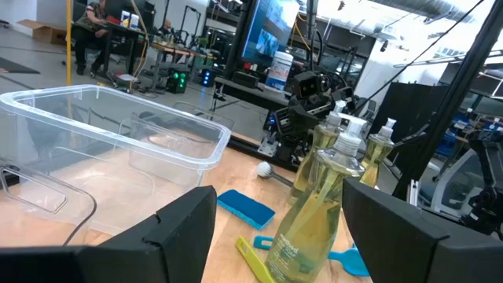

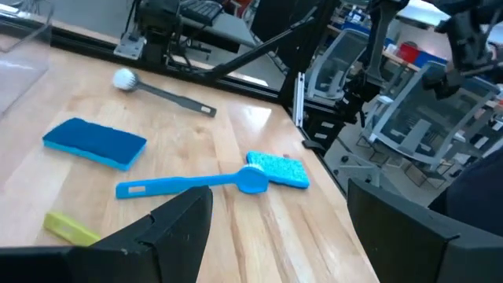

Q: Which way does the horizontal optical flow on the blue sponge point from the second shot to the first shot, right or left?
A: right
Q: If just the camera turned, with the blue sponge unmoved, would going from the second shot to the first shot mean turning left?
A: yes
